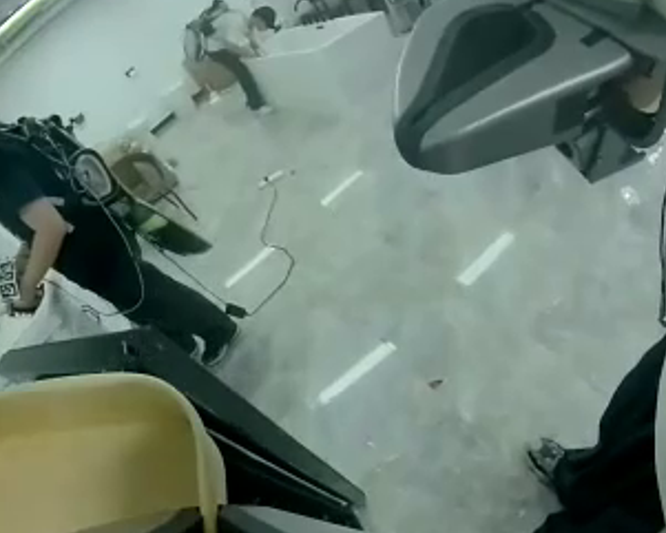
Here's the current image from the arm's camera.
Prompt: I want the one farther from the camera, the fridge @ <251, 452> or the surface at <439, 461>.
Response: surface at <439, 461>

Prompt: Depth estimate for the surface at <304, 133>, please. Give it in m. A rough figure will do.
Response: 2.8

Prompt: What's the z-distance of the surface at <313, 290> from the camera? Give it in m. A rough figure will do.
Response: 1.7

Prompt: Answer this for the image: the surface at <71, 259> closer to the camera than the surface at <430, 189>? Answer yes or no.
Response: yes

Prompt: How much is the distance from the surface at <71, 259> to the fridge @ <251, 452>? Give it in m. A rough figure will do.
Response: 0.9

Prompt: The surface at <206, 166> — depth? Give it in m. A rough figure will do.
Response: 3.1

